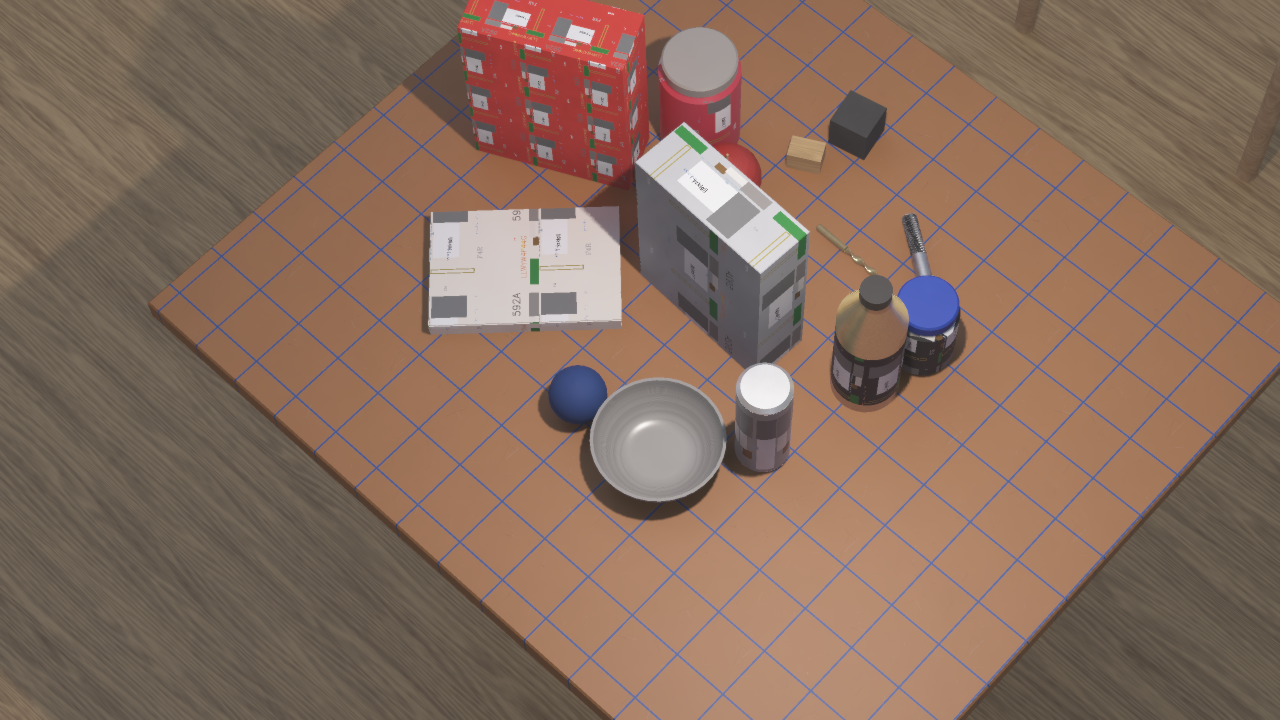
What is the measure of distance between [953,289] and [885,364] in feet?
0.34

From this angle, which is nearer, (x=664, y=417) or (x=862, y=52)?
(x=664, y=417)

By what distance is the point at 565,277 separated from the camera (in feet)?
7.79

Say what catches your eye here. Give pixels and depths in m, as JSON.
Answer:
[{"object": "book", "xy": [524, 270], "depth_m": 2.378}, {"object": "can", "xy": [763, 416], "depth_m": 2.178}]

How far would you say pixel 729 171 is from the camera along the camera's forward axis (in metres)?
2.20

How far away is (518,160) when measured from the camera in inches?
96.63

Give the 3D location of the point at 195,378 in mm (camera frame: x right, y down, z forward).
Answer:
(-592, 25, 3200)

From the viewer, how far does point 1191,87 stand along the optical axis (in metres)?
3.37

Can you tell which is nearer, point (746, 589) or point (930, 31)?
point (746, 589)

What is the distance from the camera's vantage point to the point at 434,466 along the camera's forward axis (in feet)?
7.55

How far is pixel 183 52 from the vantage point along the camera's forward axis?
3.44 meters

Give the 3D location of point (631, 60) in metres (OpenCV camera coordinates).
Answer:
(-0.008, -0.283, 2.271)

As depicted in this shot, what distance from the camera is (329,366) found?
235.5cm

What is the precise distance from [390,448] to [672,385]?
27.8 centimetres

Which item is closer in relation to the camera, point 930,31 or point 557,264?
point 557,264

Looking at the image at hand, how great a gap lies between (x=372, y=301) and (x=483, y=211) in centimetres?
14.4

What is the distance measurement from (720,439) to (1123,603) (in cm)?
94.5

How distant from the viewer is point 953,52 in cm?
340.5
